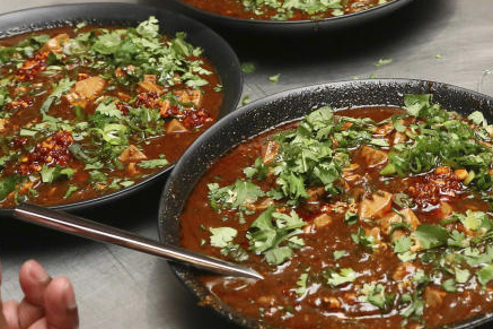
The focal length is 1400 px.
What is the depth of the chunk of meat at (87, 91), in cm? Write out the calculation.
Opposite edges: (71, 104), (99, 76)
Real size across the view ~ 2.7 cm
Apparent size = sqrt((99 - 71)**2 + (104 - 76)**2) = 40 px
Distance = focal length * real size / apparent size = 1400 * 2.7 / 40 = 94.5 cm
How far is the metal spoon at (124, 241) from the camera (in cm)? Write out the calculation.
Opposite edges: (13, 208), (260, 279)
Real size across the view ~ 14.1 cm
Apparent size = sqrt((260 - 13)**2 + (279 - 208)**2) = 257 px
Distance = focal length * real size / apparent size = 1400 * 14.1 / 257 = 76.8 cm
